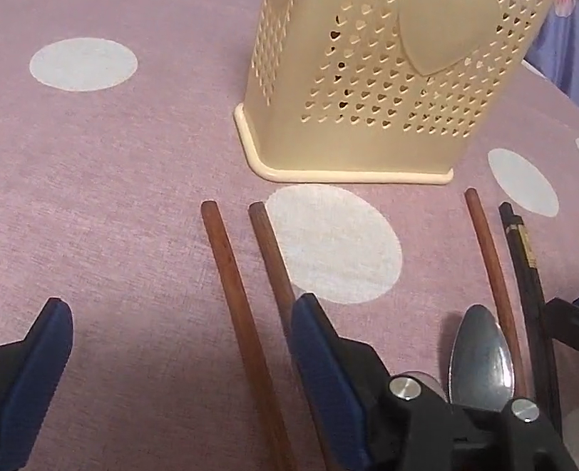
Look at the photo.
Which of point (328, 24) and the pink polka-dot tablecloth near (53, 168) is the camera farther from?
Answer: pink polka-dot tablecloth near (53, 168)
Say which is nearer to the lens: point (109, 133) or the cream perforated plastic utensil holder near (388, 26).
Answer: cream perforated plastic utensil holder near (388, 26)
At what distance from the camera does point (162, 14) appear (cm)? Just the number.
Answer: 30.3
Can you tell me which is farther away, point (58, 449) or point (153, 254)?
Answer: point (153, 254)
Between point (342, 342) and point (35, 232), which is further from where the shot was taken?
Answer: point (35, 232)
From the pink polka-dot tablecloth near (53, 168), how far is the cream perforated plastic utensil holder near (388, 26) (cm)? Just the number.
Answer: 16.1
